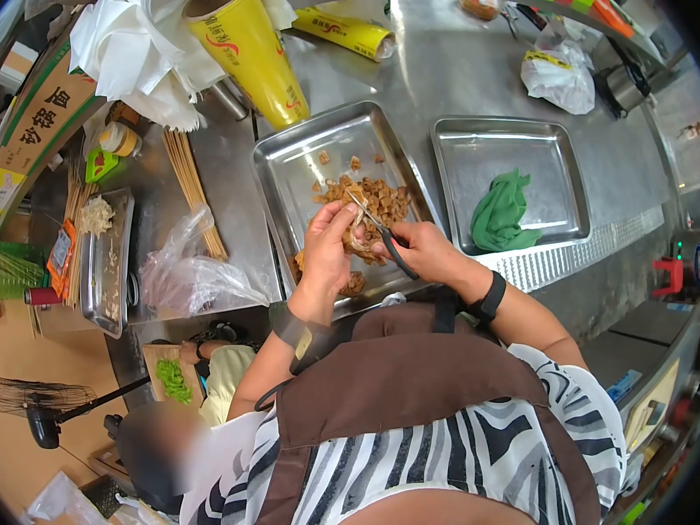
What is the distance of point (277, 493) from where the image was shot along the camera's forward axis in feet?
0.431

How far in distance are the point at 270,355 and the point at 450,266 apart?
0.253 meters

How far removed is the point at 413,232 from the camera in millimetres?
342

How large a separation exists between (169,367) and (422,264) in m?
1.199

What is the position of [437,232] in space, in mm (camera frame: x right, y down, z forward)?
(116, -39, 343)

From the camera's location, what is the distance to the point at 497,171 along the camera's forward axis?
0.496 metres

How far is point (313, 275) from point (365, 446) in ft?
0.692

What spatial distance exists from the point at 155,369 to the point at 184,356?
318 millimetres

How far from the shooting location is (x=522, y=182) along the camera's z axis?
1.540ft

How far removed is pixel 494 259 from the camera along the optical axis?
1333 mm

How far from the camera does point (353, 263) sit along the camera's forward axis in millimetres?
516

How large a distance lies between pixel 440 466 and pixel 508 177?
21.74 inches

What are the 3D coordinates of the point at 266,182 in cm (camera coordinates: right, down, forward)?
(-16.8, -16.1, 51.0)

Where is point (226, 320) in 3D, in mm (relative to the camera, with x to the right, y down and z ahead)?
(-639, 305, 1276)

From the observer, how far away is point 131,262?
21.20 inches

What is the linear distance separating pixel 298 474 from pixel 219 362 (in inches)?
20.38

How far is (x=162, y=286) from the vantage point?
45.2 centimetres

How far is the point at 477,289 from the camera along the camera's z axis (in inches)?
12.48
